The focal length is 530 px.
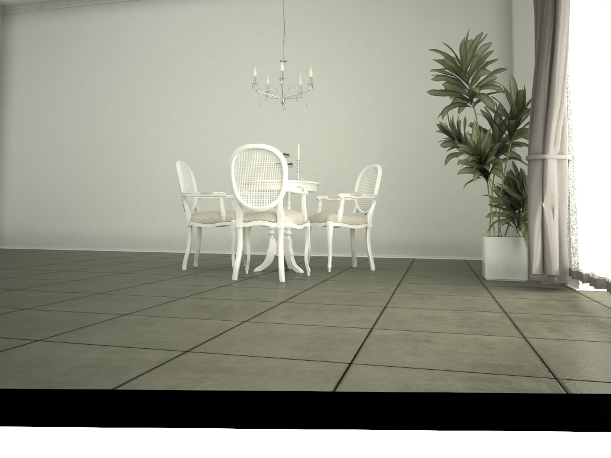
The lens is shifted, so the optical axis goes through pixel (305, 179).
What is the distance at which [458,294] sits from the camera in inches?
135

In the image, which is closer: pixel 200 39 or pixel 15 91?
pixel 200 39

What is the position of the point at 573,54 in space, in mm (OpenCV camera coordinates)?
(1758, -817, 3452)

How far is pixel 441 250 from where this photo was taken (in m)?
6.84

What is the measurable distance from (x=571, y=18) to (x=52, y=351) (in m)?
3.59

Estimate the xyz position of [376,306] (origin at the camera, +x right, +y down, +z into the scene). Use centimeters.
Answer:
(39, 70, 288)

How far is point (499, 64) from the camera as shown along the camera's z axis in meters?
6.85

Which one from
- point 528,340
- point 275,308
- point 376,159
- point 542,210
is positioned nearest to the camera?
point 528,340

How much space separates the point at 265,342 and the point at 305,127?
18.3 ft

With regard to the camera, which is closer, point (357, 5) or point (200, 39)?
point (357, 5)

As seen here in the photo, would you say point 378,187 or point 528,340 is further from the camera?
point 378,187

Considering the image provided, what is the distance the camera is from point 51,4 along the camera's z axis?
8613 millimetres

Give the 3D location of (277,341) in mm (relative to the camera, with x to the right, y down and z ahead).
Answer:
(-107, 624, 2026)

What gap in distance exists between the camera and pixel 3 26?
8.83 m

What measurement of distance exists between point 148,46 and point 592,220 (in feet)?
22.6

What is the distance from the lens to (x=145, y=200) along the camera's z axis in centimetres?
793

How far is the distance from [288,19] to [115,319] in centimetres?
598

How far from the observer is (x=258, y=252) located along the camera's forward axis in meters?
7.43

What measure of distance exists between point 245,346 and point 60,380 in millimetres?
645

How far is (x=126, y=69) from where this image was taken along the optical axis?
819 cm

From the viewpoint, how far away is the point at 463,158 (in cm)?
433

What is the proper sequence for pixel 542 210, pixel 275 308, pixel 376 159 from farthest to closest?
pixel 376 159 → pixel 542 210 → pixel 275 308

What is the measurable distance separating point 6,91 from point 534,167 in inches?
329
